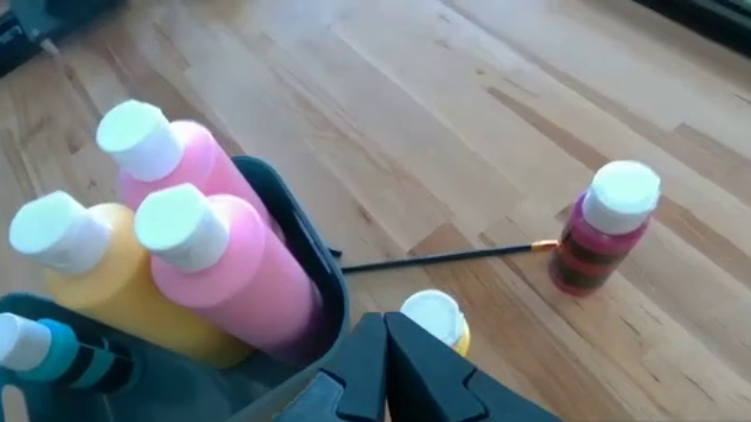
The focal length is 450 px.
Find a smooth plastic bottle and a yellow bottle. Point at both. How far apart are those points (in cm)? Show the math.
Smooth plastic bottle: at (229, 272), depth ≈ 17.1 cm
Yellow bottle: at (77, 237), depth ≈ 16.9 cm
Offset in the image plane ≈ 5.9 cm
Depth offset = 17.1 - 16.9 = 0.2 cm
Distance = √(offset in the image plane² + depth offset²) = √(5.9² + 0.2²) = 5.9 cm
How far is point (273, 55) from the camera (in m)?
0.422
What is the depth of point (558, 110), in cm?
33.1
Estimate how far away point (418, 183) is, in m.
0.332
